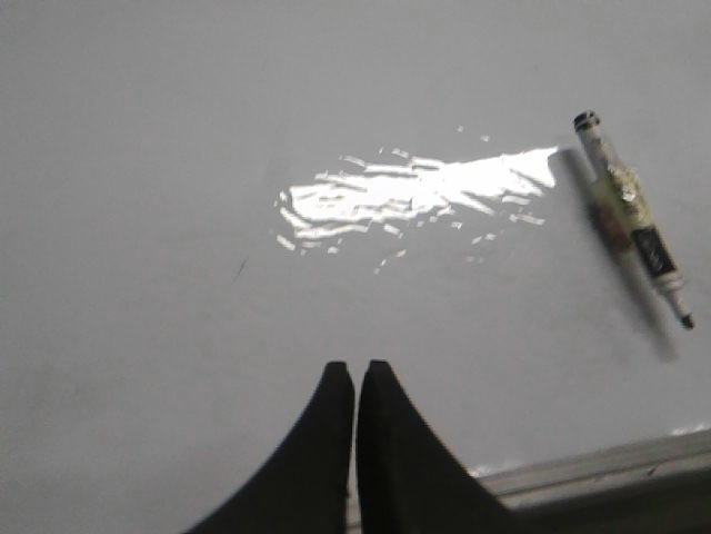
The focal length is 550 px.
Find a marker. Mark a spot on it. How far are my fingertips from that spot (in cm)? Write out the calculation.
Where the fingertips would meet: pixel (354, 400), depth ≈ 11.6 cm
Marker: pixel (626, 217), depth ≈ 30.2 cm
Ahead = object depth - fingertip depth = 30.2 - 11.6 = 18.6 cm
Right of the fingertips ≈ 14.8 cm
Down from the fingertips ≈ -4.8 cm
Total distance = √(ahead² + right² + down²) = √(18.6² + 14.8² + (-4.8)²) = 24.2 cm
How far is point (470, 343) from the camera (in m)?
0.291
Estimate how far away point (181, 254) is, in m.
0.297
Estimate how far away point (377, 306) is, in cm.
29.5
